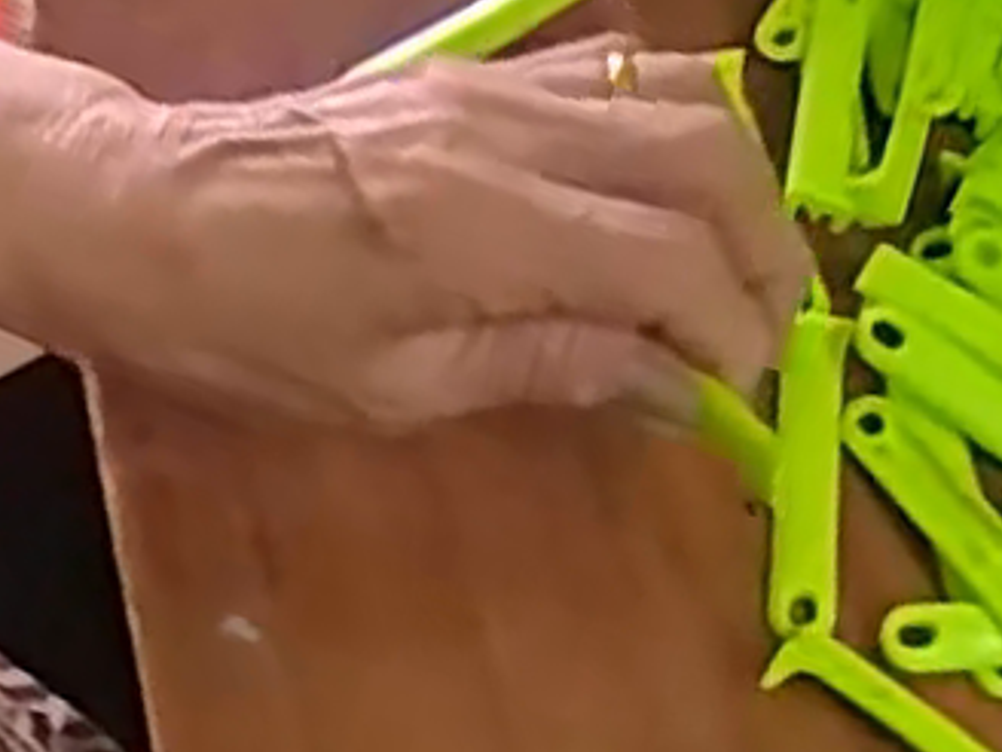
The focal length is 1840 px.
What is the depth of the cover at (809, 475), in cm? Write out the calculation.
Edges: (815, 310), (800, 633)
Real size ≈ 7.0 cm
Apparent size = √((815 − 800)² + (633 − 310)²) = 323 px
Distance = focal length × real size / apparent size = 1840 × 7.0 / 323 = 39.9 cm
